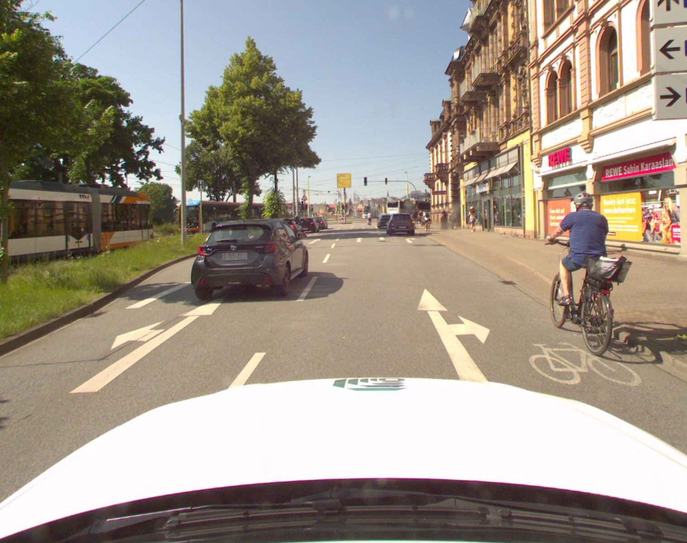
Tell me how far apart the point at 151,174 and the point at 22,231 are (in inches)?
1689

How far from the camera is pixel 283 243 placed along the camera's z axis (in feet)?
26.9

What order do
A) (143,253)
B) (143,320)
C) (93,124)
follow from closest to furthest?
(143,320)
(93,124)
(143,253)

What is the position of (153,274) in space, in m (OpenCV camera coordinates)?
(-5.56, 0.04, 13.36)

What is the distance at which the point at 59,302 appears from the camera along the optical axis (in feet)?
25.3

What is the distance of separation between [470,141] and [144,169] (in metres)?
48.9

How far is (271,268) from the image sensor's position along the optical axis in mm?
7632

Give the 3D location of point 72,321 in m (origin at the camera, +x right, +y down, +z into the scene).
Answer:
(-4.33, 0.75, 7.45)

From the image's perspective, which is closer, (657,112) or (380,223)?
(657,112)

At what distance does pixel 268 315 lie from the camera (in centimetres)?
698

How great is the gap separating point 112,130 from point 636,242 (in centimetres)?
1512

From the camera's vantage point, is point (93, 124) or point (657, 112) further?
point (93, 124)

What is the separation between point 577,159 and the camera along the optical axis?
16.2m

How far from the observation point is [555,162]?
17.8 meters

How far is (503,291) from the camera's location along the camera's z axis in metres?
8.60

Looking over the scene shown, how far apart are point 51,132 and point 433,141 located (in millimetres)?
46862

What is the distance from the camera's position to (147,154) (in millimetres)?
55796

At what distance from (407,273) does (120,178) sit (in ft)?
193

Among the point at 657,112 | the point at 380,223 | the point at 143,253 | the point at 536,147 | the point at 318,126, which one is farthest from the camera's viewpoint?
the point at 380,223

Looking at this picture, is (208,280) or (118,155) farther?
(118,155)

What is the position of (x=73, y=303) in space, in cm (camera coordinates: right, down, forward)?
(-467, 51, 800)

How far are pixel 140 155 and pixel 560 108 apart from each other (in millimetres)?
52259

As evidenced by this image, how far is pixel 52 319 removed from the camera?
23.4ft
